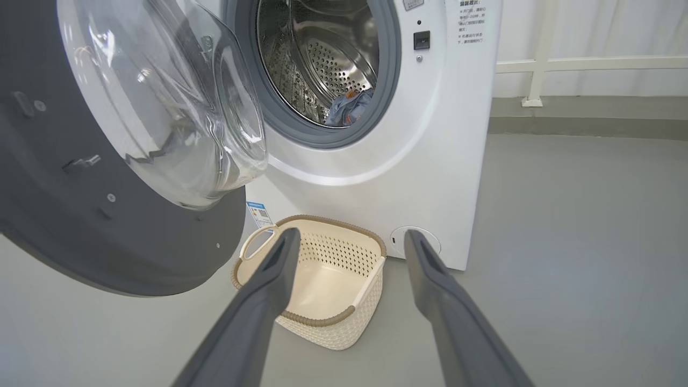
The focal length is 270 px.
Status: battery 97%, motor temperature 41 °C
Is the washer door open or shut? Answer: Wide open
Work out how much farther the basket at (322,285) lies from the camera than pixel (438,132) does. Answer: approximately 201 mm
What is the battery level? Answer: 97%
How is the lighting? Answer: Bright and fairly even
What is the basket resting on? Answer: It is resting on a plain grey floor.
